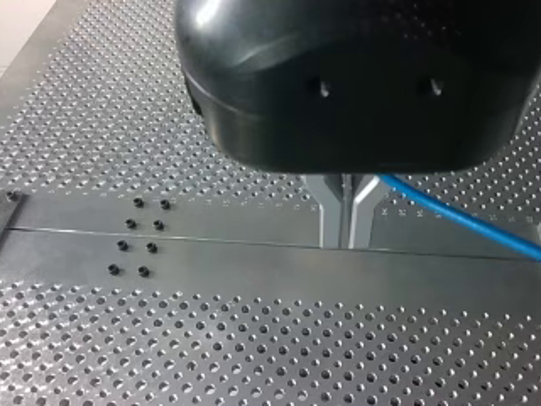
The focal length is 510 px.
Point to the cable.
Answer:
(501, 237)

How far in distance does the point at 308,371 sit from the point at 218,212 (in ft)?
0.685

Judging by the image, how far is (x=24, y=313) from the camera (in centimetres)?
50.4

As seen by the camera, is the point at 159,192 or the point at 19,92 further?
the point at 19,92

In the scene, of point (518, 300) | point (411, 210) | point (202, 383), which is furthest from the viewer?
point (411, 210)

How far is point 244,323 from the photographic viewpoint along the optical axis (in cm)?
48.5

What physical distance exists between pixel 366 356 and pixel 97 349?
24.6cm

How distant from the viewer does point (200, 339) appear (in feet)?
1.564

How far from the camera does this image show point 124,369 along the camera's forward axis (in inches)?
18.15

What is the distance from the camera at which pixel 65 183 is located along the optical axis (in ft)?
2.016

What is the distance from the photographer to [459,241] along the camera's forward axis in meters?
0.539

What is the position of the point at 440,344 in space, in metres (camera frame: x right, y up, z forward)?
(0.156, -0.130, 0.461)

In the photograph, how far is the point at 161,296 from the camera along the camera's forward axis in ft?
1.669

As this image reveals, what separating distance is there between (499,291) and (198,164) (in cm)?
36.6

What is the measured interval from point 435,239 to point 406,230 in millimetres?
32

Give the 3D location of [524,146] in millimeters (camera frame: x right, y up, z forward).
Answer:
(319, 71, 630)

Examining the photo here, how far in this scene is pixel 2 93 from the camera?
0.729 meters

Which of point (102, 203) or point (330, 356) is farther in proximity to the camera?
point (102, 203)
